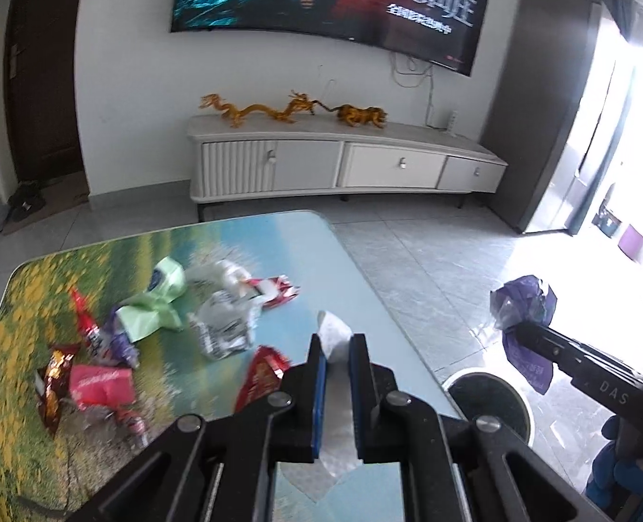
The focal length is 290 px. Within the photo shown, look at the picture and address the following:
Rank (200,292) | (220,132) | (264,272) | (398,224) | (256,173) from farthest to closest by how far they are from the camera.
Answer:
(398,224) > (256,173) > (220,132) > (264,272) > (200,292)

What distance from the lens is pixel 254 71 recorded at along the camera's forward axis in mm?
1066

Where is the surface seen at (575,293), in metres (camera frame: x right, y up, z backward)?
(1.506, -0.190, -1.249)

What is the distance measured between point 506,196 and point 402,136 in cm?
93.3

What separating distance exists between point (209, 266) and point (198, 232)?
114 mm

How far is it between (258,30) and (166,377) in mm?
1262

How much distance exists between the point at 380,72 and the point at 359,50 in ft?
0.568

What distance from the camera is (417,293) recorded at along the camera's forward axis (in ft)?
3.492

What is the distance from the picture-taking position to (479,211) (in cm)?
174.4

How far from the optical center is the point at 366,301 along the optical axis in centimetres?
36.3

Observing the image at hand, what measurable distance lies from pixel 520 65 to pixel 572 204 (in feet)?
3.743

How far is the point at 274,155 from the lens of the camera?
1096mm

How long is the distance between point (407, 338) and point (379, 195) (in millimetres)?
1390

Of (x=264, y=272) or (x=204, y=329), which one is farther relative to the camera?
(x=264, y=272)

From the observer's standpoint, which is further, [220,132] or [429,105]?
[429,105]

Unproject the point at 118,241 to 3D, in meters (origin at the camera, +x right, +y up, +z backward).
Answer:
(-0.321, 0.032, -0.381)

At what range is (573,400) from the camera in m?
0.727

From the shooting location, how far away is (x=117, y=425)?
0.640 ft

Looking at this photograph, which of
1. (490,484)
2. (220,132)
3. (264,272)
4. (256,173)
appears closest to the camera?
(490,484)

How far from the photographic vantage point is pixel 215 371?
26.5cm

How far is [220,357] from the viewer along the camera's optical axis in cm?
27.7

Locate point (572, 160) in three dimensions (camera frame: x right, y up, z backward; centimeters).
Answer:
(158.7, 66.2, -127.9)

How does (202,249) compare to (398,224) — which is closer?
(202,249)
